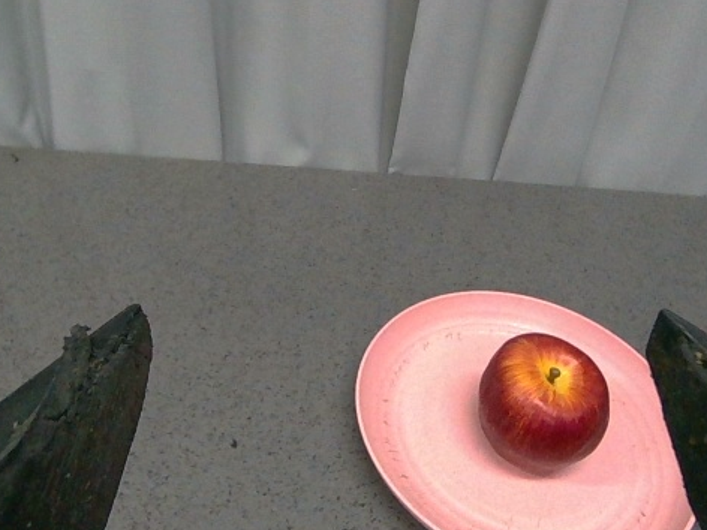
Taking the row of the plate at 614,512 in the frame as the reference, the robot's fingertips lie above it.
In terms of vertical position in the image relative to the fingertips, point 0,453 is further down.
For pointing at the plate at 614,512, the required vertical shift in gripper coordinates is down.
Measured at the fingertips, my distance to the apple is 29.5 cm.
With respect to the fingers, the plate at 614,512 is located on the right.
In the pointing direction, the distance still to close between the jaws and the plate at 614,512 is 14.8 cm.
